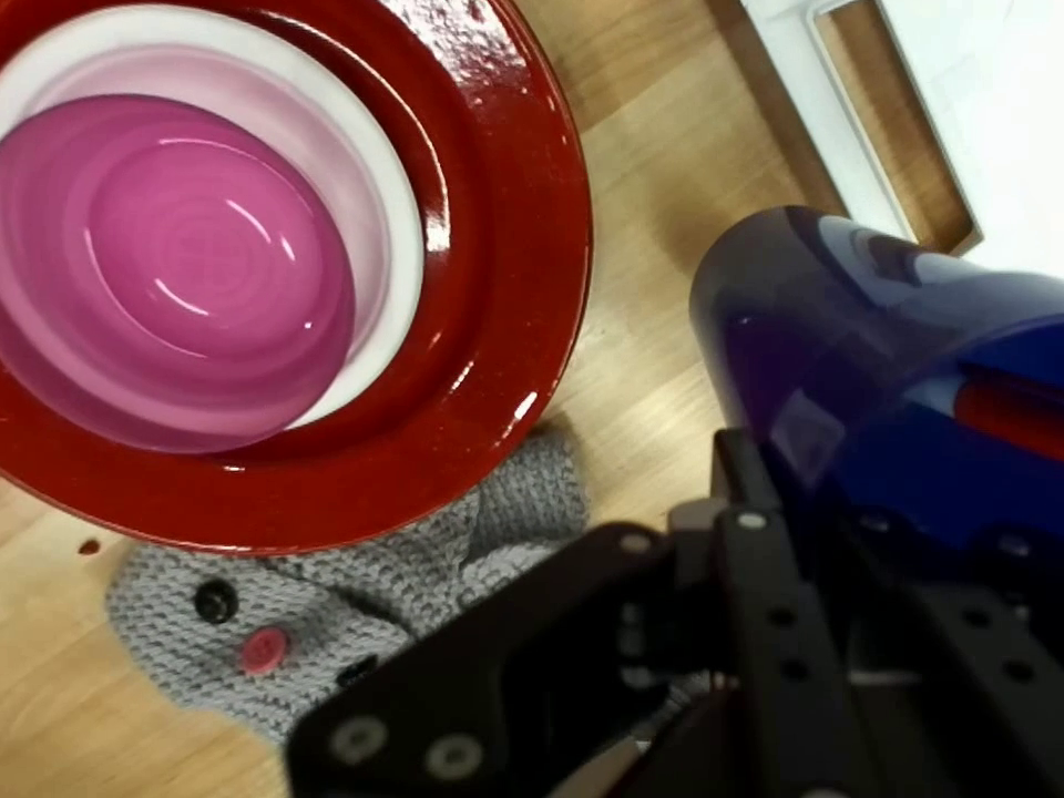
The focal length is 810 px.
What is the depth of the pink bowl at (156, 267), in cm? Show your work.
Physical size ≈ 11.5 cm
Edge pixels: (62, 415), (250, 132)
Size in the image = √((250 − 62)² + (415 − 132)²) = 340 px
Depth = focal length × physical size ÷ size in the image = 810 × 11.5 ÷ 340 = 27.4 cm
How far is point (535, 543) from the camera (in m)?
0.316
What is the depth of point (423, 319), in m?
0.318
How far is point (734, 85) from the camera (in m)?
0.308
